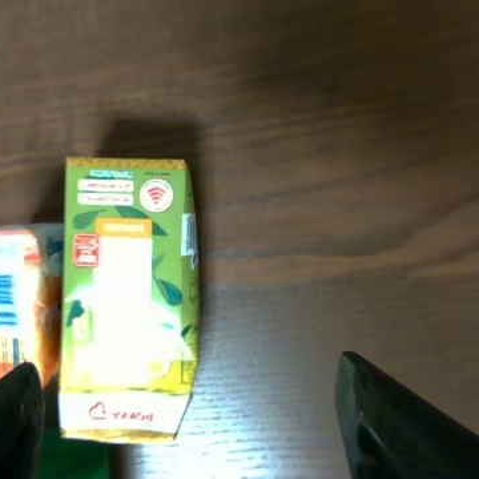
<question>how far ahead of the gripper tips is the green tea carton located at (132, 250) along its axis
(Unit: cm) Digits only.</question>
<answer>10.3</answer>
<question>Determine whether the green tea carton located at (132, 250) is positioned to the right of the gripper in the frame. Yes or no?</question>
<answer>No</answer>
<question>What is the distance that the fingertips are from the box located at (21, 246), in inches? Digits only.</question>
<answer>4.8</answer>
